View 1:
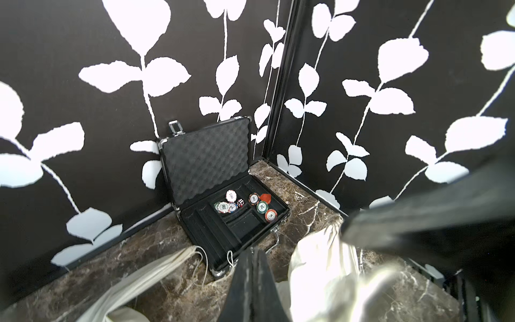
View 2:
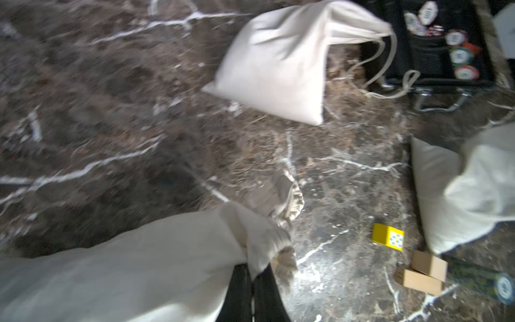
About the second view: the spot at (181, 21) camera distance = 30cm
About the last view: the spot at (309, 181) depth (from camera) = 30cm
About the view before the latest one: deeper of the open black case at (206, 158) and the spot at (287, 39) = the spot at (287, 39)
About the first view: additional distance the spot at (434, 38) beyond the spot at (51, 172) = 8cm
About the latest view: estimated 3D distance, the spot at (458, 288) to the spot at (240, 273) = 49cm
